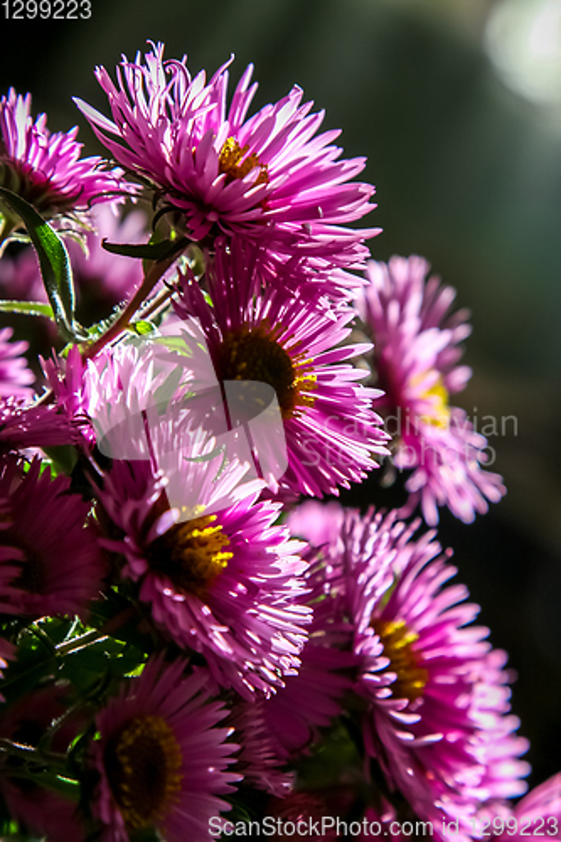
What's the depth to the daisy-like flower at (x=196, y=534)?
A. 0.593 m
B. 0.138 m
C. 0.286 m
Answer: B
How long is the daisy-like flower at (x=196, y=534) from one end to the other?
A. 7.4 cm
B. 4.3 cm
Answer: B
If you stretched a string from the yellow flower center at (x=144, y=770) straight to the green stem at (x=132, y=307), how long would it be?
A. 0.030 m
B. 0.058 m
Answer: B
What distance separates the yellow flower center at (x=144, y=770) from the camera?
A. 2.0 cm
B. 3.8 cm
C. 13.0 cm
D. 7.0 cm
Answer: C
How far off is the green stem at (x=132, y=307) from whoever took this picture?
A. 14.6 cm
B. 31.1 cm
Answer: A
